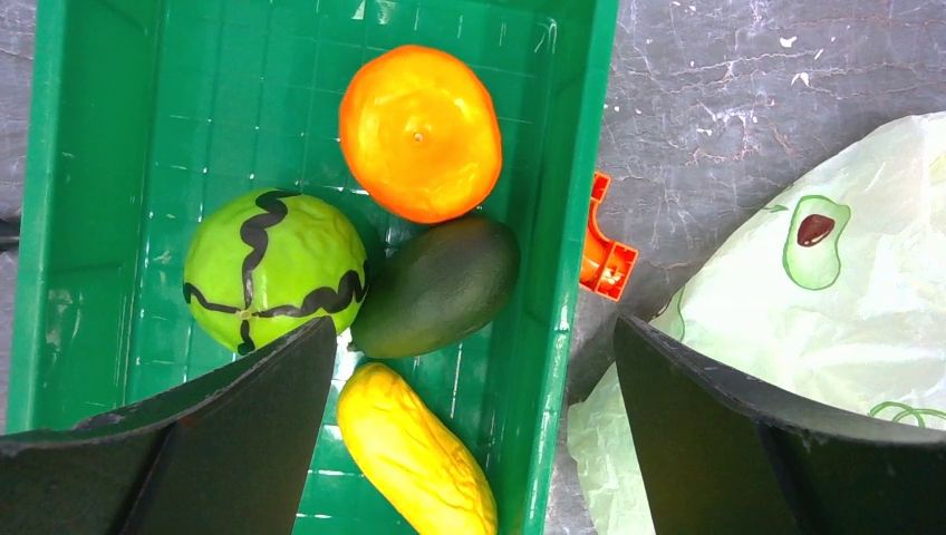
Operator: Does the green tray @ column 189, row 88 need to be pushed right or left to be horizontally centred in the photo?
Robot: right
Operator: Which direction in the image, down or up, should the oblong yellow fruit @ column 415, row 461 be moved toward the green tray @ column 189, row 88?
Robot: up
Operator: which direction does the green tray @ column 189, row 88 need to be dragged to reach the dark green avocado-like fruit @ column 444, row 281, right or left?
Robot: right
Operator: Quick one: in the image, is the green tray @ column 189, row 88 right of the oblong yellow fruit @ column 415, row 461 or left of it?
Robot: left
